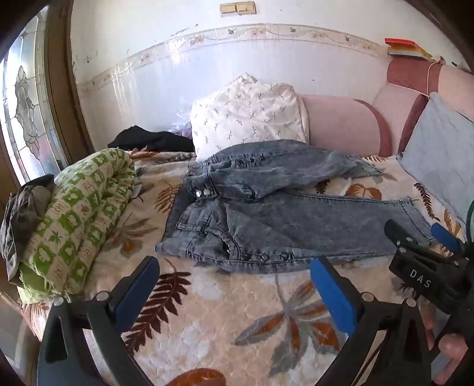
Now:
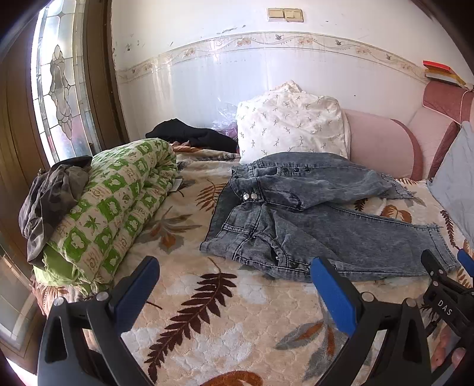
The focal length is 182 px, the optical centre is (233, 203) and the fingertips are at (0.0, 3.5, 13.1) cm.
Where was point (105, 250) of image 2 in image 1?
[71, 262]
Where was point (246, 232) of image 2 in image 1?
[198, 229]
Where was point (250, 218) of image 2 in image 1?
[202, 215]
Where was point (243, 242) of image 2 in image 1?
[195, 239]
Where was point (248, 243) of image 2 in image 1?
[199, 239]
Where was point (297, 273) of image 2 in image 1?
[250, 265]
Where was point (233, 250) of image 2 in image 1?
[184, 248]
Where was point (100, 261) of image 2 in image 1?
[67, 272]
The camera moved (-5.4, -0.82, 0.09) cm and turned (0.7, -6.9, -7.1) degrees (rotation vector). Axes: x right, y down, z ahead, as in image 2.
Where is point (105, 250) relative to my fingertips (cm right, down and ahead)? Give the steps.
Same point in image 1: (71, 262)
Lens distortion: too large to triangulate
Depth ≈ 23.5 cm
Right of the camera ≈ -20.8 cm
Down from the camera ≈ 7.6 cm
Offset = (right, down, depth) - fingertips = (-20.8, 7.6, 23.5) - (0.0, 3.5, 13.1) = (-20.8, 4.1, 10.4) cm
Between the fingers? no
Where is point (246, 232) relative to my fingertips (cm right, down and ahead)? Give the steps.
Same point in image 1: (198, 229)
Lens distortion: small
Corrected for the turn = (198, 229) rotated by (-0.7, 6.9, 7.1) degrees = (217, 228)
Disparity in x = 217 - 246 = -29 px
Pixels from centre = 217 - 233 = -16 px
Depth = (focal length · move right - pixels from centre · move ahead) / disparity = (182 · (-5.4) - (-16) · 0.09) / (-29) = (-982.8 - (-1.44)) / (-29) = -981.36 / (-29) = 33.8 cm
Right of the camera = (x - centre x) · depth / focal length = (246 - 233) · 33.8 / 182 = 2.4 cm
Down from the camera = (y - centre y) · depth / focal length = (232 - 203) · 33.8 / 182 = 5.4 cm
Offset = (right, down, depth) - fingertips = (2.4, 5.4, 33.8) - (0.0, 3.5, 13.1) = (2.4, 1.9, 20.7) cm
Between the fingers? no
